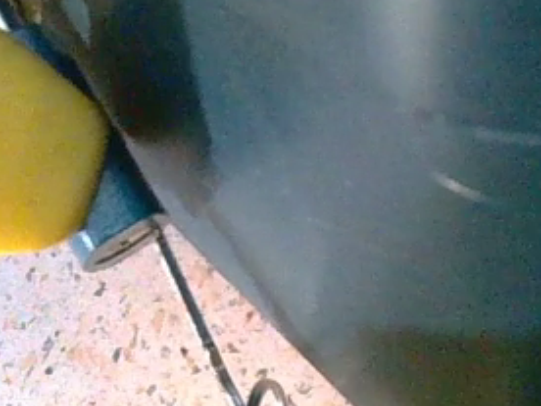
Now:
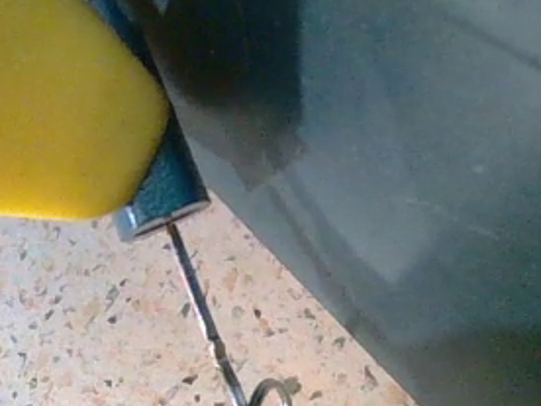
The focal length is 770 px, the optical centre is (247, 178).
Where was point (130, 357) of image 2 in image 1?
out of view
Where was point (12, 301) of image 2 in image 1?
out of view
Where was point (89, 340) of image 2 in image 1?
[27, 394]
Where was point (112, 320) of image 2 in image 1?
[48, 372]
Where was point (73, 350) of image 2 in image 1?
[12, 405]
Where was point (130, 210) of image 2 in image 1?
moved
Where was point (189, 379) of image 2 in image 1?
out of view
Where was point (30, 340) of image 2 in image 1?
out of view
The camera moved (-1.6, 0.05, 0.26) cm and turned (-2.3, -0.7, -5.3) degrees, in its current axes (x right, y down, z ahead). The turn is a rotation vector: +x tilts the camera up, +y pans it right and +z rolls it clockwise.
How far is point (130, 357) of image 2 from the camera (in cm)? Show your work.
Same point in image 1: out of view, so can't triangulate
Depth ≈ 16.7 cm
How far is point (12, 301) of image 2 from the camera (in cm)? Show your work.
Same point in image 1: out of view, so can't triangulate
Depth ≈ 19.1 cm
